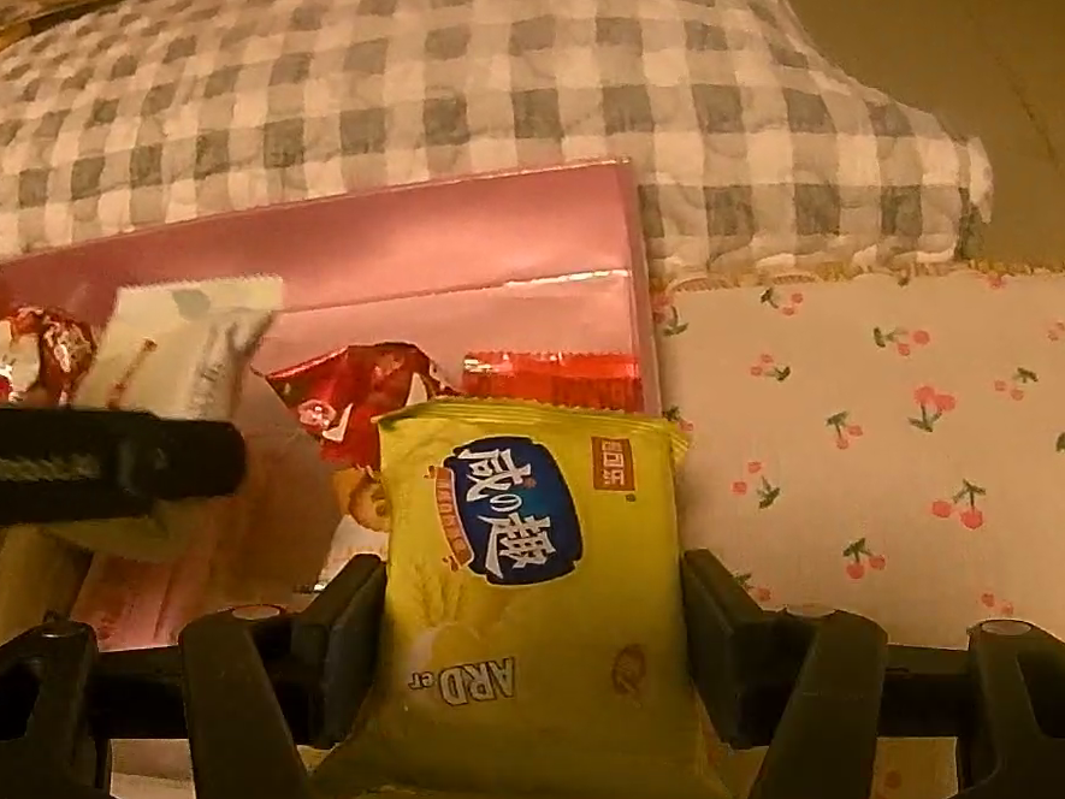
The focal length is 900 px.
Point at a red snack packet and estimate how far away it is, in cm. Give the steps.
Pixel: (590, 380)
Edge pixels: (463, 376), (642, 384)
Span in pixels = √((642 - 463)² + (384 - 376)²) = 179 px
Physical span ≈ 5.2 cm
Distance from the camera = focal length × physical span / span in pixels = 900 × 5.2 / 179 = 26.1 cm
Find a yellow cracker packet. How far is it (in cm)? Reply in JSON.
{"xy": [530, 685], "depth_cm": 12.2}
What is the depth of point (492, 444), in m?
0.148
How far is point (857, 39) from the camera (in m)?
1.121
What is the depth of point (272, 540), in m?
0.240
